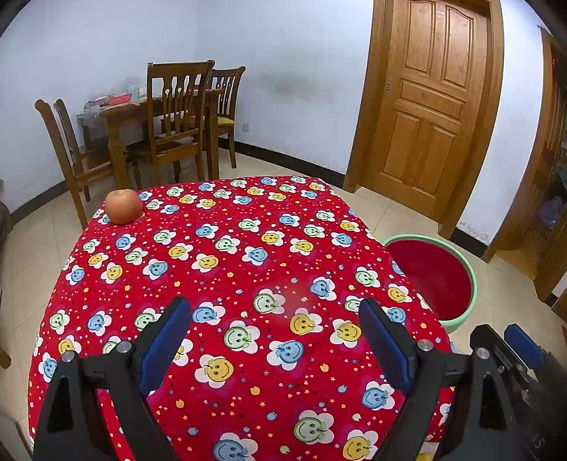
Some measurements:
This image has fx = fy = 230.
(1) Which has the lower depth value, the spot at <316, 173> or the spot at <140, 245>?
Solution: The spot at <140, 245>.
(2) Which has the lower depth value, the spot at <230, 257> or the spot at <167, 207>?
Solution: The spot at <230, 257>.
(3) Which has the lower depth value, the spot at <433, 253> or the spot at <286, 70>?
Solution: The spot at <433, 253>.
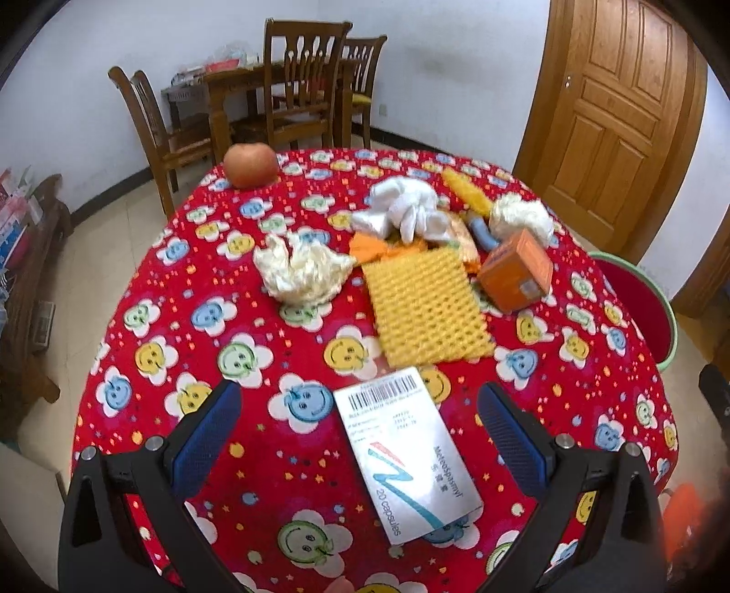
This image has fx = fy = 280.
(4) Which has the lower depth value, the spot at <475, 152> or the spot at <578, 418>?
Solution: The spot at <578, 418>.
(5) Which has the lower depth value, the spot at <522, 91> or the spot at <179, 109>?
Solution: The spot at <522, 91>.
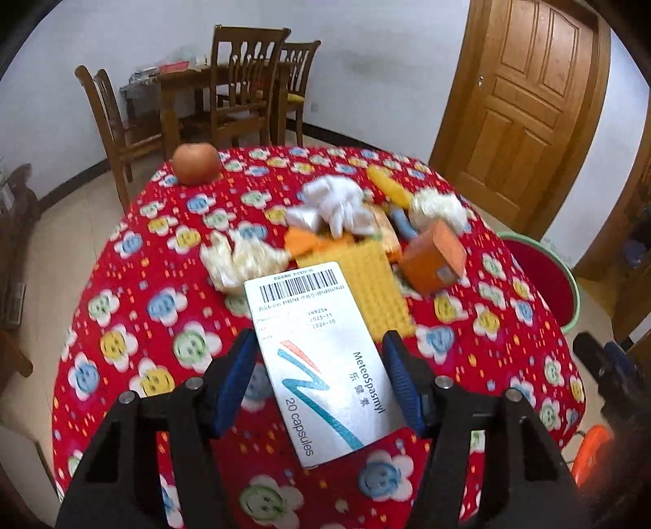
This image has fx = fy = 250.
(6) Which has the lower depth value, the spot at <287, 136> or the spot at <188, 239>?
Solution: The spot at <188, 239>.
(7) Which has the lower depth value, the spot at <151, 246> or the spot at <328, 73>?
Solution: The spot at <151, 246>.
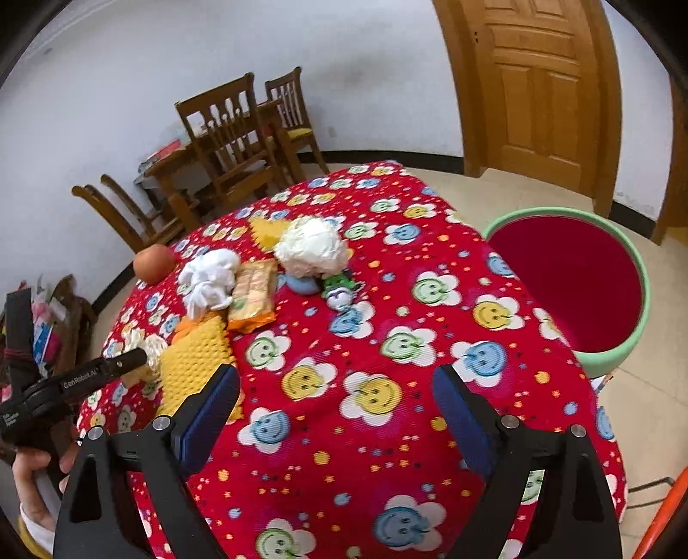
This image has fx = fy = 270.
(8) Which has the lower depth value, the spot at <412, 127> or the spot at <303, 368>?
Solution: The spot at <303, 368>.
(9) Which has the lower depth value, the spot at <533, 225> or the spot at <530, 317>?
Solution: The spot at <530, 317>.
